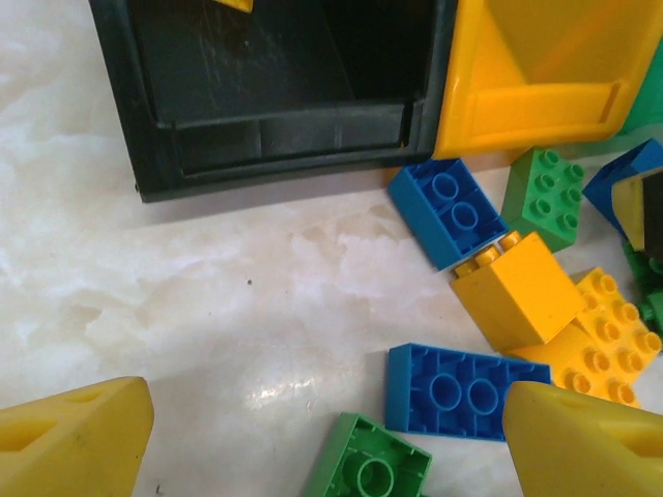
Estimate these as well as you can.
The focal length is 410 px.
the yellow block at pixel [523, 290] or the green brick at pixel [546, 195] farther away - The green brick.
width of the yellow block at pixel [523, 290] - 4.3 cm.
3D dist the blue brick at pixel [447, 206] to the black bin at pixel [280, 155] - 8.3 cm.
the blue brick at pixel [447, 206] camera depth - 19.0 cm.
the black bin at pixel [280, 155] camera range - 15.5 cm.
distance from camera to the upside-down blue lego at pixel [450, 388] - 15.4 cm.
